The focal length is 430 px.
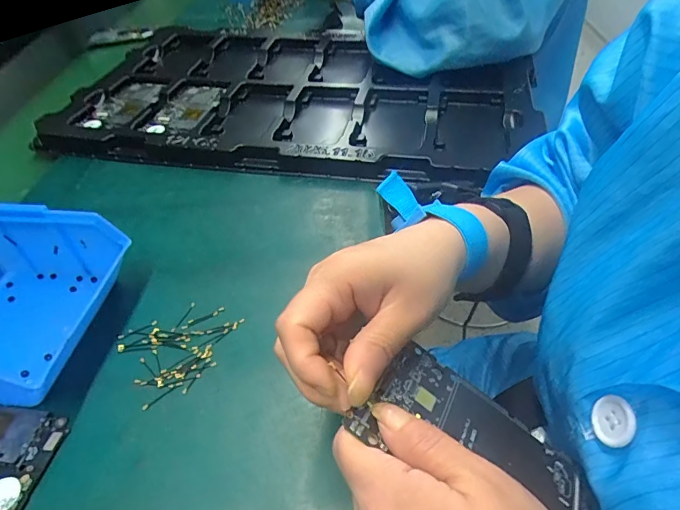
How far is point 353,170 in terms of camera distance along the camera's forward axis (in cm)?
41.8

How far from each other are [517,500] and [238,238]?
0.294 m

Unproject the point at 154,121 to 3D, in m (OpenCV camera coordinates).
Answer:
(-0.216, -0.156, 0.498)

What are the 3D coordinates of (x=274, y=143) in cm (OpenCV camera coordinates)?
(-6.8, -11.5, 44.3)

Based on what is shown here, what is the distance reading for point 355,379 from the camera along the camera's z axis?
180 millimetres

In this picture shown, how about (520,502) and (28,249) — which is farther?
(28,249)

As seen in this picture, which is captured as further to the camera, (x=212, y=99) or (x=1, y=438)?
(x=212, y=99)

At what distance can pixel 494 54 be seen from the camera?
20.04 inches

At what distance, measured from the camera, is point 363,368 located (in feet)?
0.599

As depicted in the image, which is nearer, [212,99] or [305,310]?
[305,310]

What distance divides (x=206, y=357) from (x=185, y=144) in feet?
0.852

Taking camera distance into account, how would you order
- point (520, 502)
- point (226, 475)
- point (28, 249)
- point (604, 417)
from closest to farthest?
point (520, 502) < point (604, 417) < point (226, 475) < point (28, 249)

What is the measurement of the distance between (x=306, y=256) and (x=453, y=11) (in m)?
0.351

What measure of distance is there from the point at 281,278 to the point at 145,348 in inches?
4.34

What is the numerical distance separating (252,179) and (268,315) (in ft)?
0.560

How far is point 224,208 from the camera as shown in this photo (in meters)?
0.403

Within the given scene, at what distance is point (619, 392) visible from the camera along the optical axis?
17.5 centimetres

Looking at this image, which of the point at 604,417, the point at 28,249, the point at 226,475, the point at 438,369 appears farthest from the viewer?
the point at 28,249

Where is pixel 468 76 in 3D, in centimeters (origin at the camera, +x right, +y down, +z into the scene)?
(15.5, -21.4, 51.4)

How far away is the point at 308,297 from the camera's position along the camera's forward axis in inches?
7.49

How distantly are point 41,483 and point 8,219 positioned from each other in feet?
0.617

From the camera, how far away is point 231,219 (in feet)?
1.286

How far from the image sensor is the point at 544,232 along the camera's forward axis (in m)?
0.298
